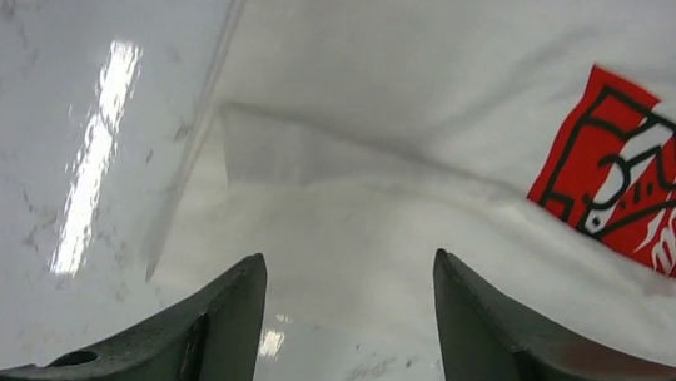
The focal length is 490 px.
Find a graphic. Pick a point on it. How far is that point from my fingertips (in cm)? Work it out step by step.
Where the fingertips would meet: pixel (347, 266), depth ≈ 14.9 cm
Graphic: pixel (644, 183), depth ≈ 36.7 cm
Forward = object depth - fingertip depth = 36.7 - 14.9 = 21.8 cm
Right of the fingertips ≈ 22.2 cm
Down from the fingertips ≈ -3.5 cm
Distance = sqrt(forward^2 + right^2 + down^2) = sqrt(21.8^2 + 22.2^2 + (-3.5)^2) = 31.3 cm
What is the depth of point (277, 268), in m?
0.303
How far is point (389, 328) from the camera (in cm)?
34.2
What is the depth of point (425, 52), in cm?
28.8
